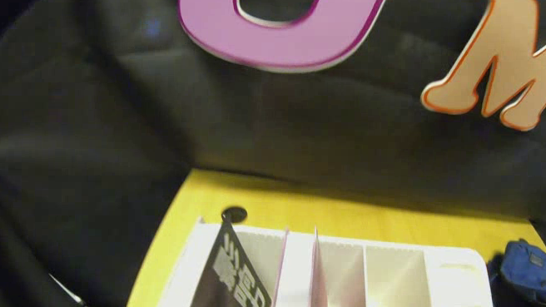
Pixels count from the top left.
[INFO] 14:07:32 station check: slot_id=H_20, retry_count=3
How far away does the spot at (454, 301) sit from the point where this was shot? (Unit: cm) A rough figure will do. 21 centimetres
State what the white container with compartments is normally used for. holding and sorting items
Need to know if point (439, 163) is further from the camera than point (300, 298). yes
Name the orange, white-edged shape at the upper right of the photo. a letter M
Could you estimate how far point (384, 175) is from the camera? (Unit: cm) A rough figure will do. 53 centimetres
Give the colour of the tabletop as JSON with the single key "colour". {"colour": "yellow"}
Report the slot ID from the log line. H_20
